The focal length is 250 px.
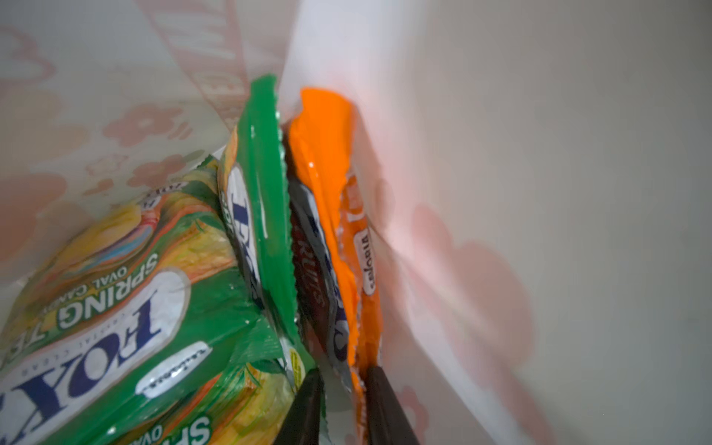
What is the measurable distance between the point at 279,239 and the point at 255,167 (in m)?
0.03

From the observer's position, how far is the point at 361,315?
0.09 m

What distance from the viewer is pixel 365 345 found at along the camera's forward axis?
90 mm

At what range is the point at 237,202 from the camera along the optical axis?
0.10m

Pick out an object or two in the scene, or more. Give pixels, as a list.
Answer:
- orange snack packet [327, 154]

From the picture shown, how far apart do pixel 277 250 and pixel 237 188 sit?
0.03 m

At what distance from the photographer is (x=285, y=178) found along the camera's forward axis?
0.251 ft

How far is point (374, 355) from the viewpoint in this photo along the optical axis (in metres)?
0.09

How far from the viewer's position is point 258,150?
0.267 ft

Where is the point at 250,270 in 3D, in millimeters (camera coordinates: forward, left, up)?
(121, 45, -14)

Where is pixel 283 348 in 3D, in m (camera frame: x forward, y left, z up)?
(0.110, 0.026, -0.045)

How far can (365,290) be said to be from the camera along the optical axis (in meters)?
0.09

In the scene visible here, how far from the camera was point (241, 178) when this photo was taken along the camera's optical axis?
9.6 centimetres

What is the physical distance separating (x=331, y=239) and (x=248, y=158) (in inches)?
1.56
